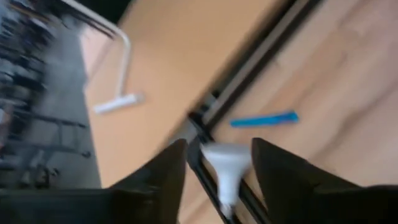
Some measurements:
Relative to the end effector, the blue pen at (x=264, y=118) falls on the right.
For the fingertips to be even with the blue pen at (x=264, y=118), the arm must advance 26.3 centimeters.
